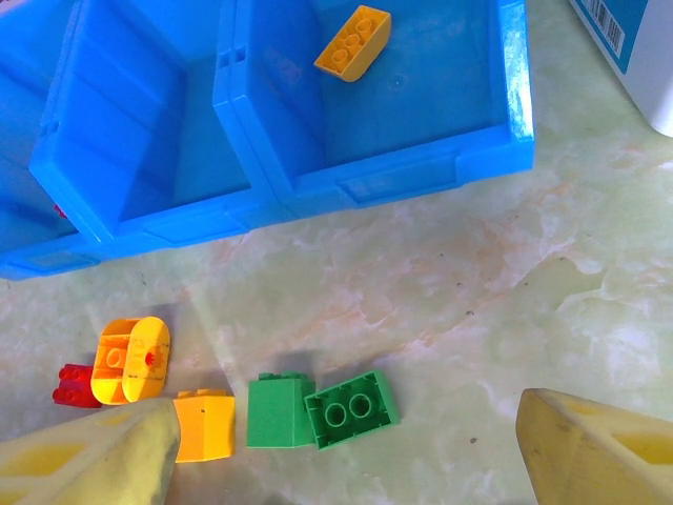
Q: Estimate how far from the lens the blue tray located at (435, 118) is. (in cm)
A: 30.1 cm
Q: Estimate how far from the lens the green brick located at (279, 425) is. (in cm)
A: 23.8 cm
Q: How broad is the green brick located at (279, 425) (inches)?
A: 1.4 in
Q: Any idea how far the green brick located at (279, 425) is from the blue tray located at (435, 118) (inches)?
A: 9.2 in
